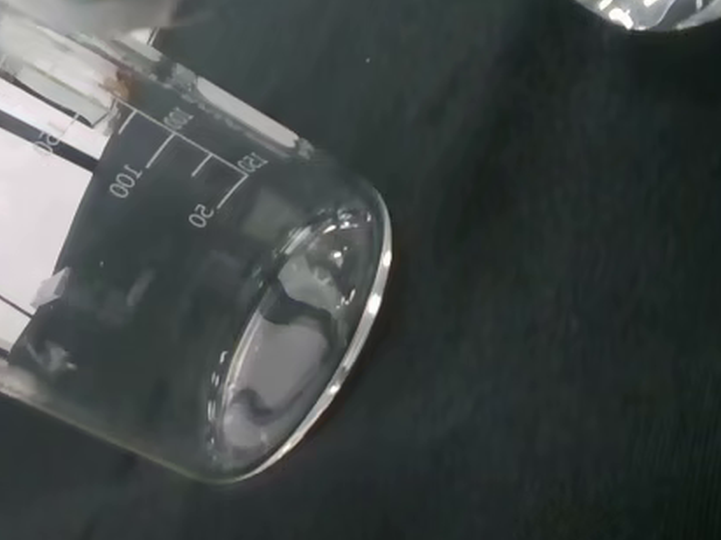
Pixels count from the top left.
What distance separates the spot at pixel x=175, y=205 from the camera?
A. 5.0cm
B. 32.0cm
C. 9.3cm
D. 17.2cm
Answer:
D
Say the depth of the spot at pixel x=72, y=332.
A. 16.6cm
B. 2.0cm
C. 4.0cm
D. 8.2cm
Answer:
A
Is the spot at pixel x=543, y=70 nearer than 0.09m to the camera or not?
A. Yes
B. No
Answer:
B
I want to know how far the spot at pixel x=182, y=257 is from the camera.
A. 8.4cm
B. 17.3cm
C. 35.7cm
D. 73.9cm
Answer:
B
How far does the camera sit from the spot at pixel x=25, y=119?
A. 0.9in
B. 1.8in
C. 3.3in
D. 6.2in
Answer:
D
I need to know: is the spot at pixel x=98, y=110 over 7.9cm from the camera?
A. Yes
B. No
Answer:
A
